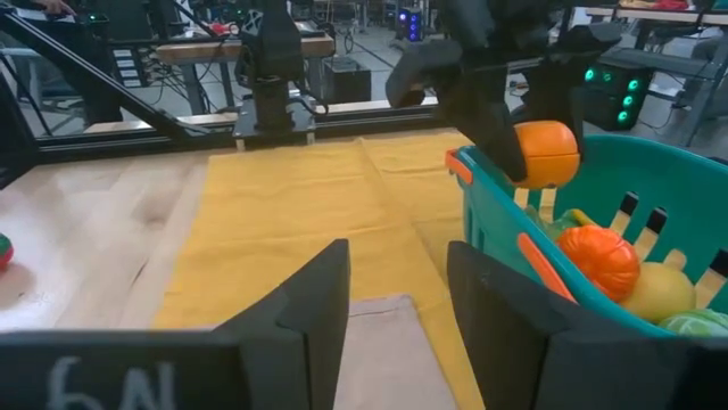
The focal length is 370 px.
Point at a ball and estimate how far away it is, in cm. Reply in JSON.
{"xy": [547, 138], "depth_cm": 25.8}
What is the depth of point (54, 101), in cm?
253.8
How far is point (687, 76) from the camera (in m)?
2.702
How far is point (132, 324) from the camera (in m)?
0.271
